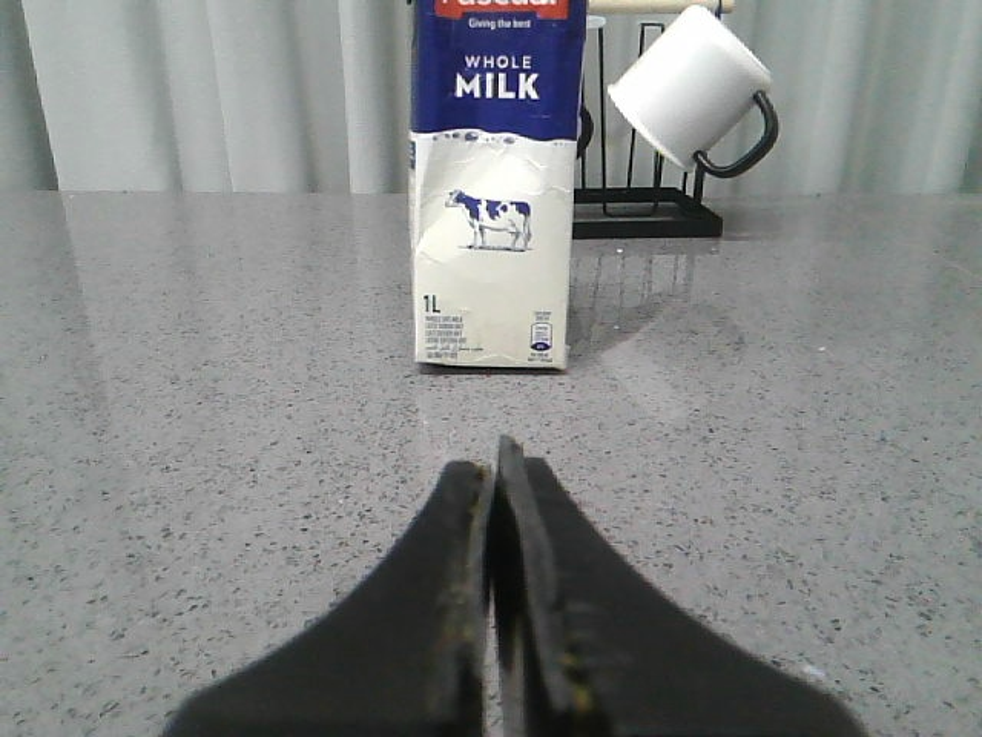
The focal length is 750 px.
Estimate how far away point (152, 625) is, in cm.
21.6
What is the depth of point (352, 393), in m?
0.349
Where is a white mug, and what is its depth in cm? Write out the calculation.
Position in the image: (697, 77)
Opposite edges: (651, 48), (760, 157)
Size in pixels = √((760 − 651)² + (157 − 48)²) = 154 px
Actual size ≈ 11.1 cm
Depth = focal length × actual size / size in pixels = 750 × 11.1 / 154 = 54.1 cm
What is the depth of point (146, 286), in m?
0.496
